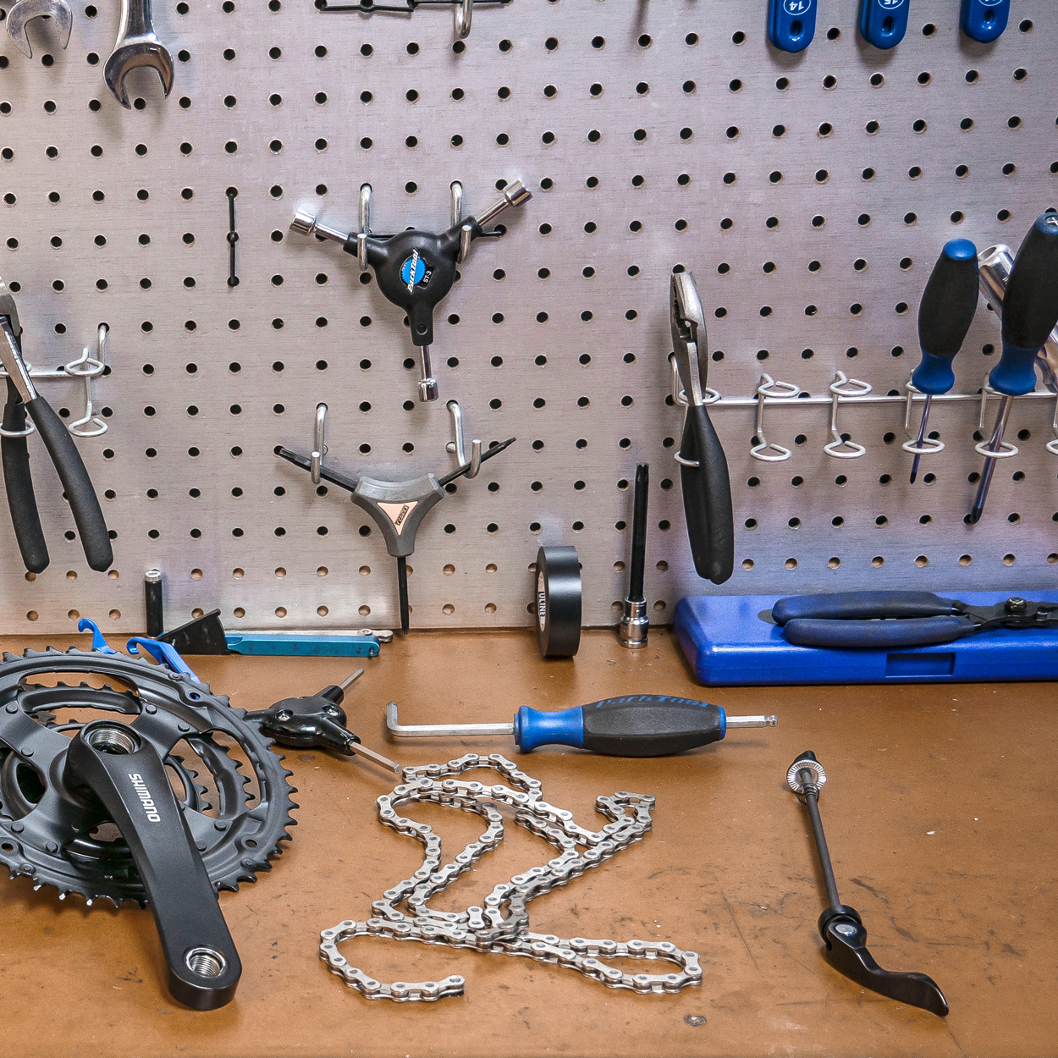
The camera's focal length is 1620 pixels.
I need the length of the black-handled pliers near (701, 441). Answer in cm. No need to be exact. about 17 cm
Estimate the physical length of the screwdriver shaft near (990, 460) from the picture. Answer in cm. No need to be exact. about 8 cm
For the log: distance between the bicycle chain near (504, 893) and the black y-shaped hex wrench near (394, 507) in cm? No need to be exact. about 28 cm
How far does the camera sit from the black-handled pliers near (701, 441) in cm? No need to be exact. about 89 cm
